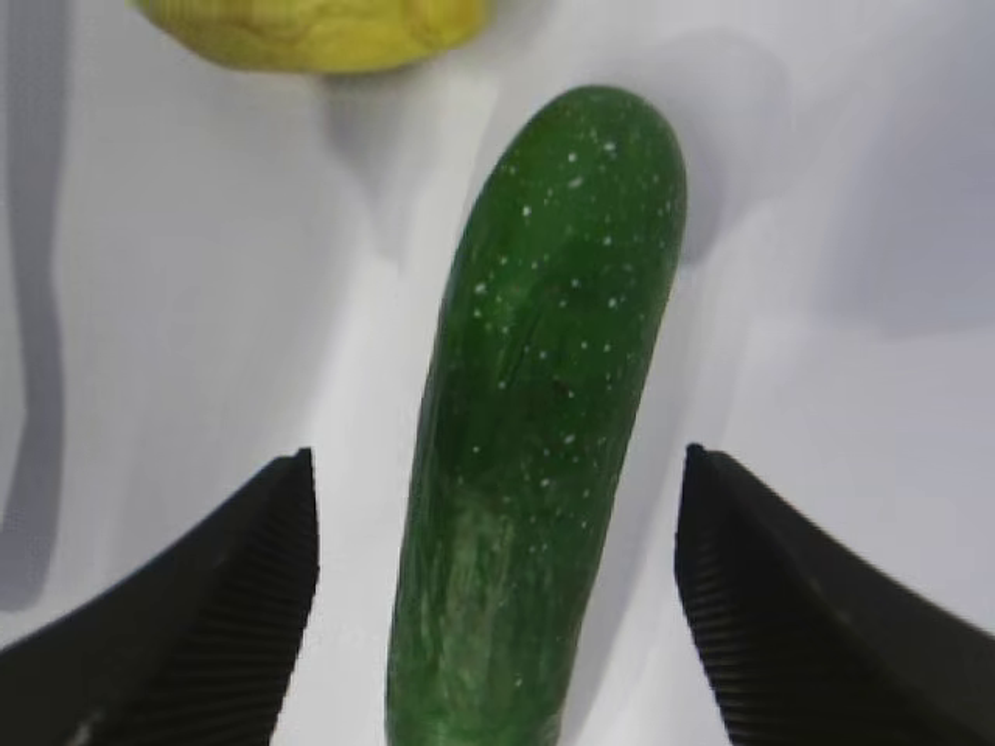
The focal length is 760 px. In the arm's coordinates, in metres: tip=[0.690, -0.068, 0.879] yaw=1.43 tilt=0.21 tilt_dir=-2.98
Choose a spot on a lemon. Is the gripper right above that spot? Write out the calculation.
Lemon: at (313, 31)
Spot straight below the gripper: (499, 449)
Gap right in the picture ~ -0.032 m
Gap up in the picture ~ 0.074 m
Picture right, in the arm's axes = (cos(yaw), sin(yaw)) = (cos(1.43), sin(1.43)) = (0.140, 0.990)
Picture up, in the arm's axes = (-sin(yaw), cos(yaw)) = (-0.990, 0.140)
Move = gap right * picture right + gap up * picture up = -0.032 * (0.140, 0.990) + 0.074 * (-0.990, 0.140) = (-0.078, -0.021) m
Goal = tip + move = (0.690, -0.068) + (-0.078, -0.021) = (0.612, -0.089) m
Distance to move = sqrt((-0.078)**2 + (-0.021)**2) = 0.081 m
Lined up (within 0.02 m)? 0.081 >= 0.02, so no
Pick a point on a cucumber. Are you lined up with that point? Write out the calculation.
Cucumber: at (544, 421)
Spot straight below the gripper: (499, 449)
Gap right in the picture ~ 0.009 m
Gap up in the picture ~ 0.005 m
Picture right, in the arm's axes = (cos(yaw), sin(yaw)) = (cos(1.43), sin(1.43)) = (0.140, 0.990)
Picture up, in the arm's axes = (-sin(yaw), cos(yaw)) = (-0.990, 0.140)
Move = gap right * picture right + gap up * picture up = 0.009 * (0.140, 0.990) + 0.005 * (-0.990, 0.140) = (-0.004, 0.010) m
Goal = tip + move = (0.690, -0.068) + (-0.004, 0.010) = (0.686, -0.058) m
Distance to move = sqrt((-0.004)**2 + 0.010**2) = 0.011 m
Lined up (within 0.02 m)? 0.011 < 0.02, so yes
